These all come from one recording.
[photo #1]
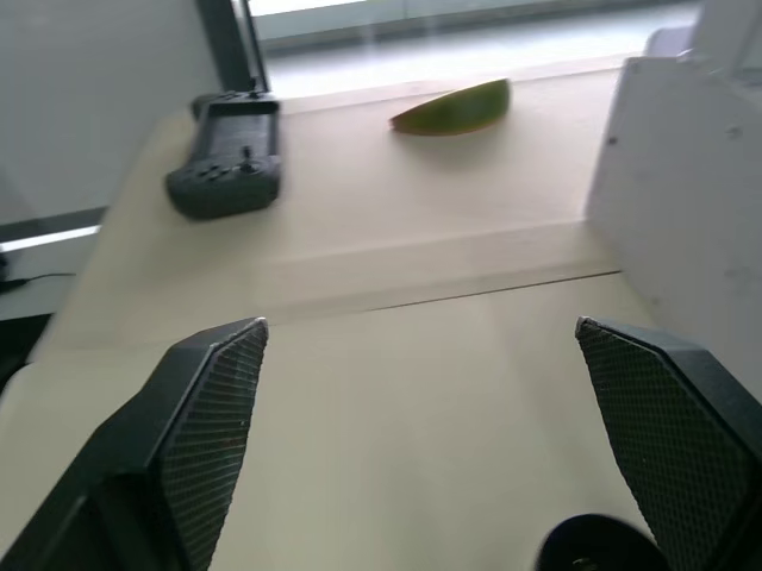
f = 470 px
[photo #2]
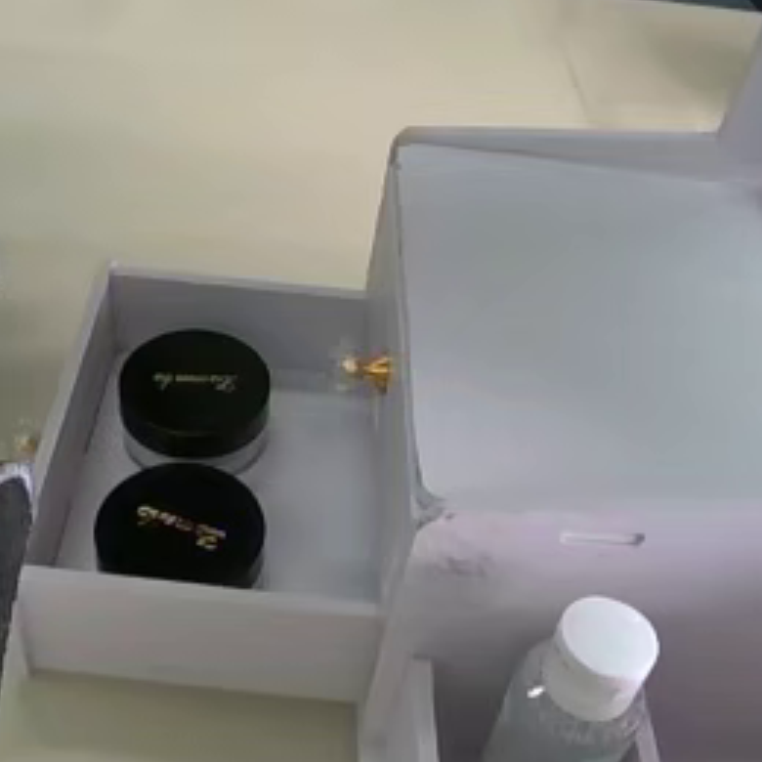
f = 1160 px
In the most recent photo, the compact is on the left.
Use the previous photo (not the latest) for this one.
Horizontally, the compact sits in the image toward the right.
